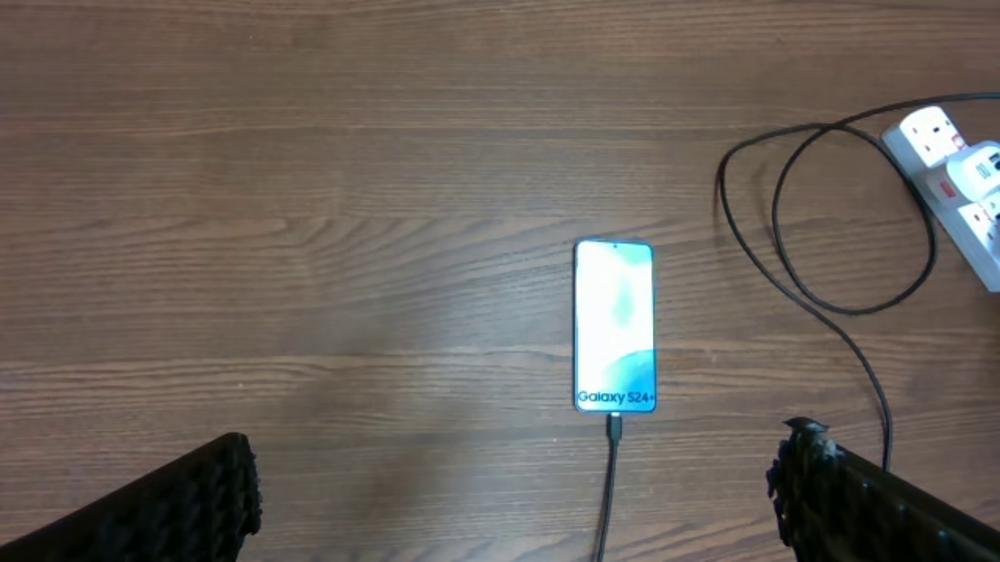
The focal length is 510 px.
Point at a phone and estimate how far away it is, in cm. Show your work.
Location: (613, 275)
Endpoints: (614, 241), (614, 411)
Size in the image = 411 − 241 = 170 px
Real size ≈ 15.6 cm
Depth = focal length × real size ÷ size in the image = 510 × 15.6 ÷ 170 = 46.8 cm
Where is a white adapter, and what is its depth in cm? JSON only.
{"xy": [953, 170], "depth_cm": 48.9}
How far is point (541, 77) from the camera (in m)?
0.51
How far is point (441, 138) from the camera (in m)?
0.48
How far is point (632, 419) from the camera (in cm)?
46.0
